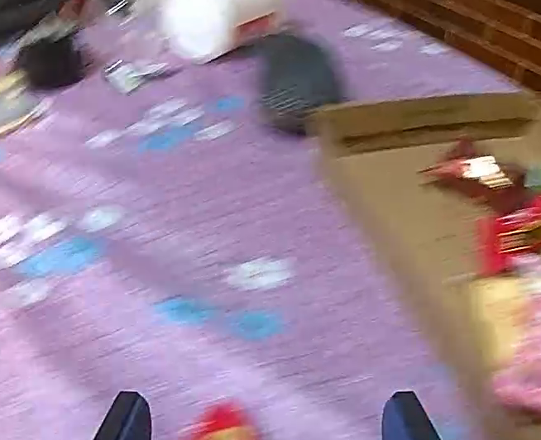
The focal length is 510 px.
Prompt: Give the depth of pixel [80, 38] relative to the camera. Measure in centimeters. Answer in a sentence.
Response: Along the camera's viewing axis, pixel [80, 38] is 46 cm out.

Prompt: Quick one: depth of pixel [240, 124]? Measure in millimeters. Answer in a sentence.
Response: Measured from the camera, pixel [240, 124] is 382 mm away.

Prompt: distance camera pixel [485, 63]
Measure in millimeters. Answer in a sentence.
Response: The distance from the camera to pixel [485, 63] is 997 mm.

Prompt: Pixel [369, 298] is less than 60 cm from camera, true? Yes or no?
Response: Yes

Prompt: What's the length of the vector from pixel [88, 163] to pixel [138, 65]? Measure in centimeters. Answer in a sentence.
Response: The real-world distance between pixel [88, 163] and pixel [138, 65] is approximately 17 cm.

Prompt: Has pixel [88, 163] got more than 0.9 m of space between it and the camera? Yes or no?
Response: No

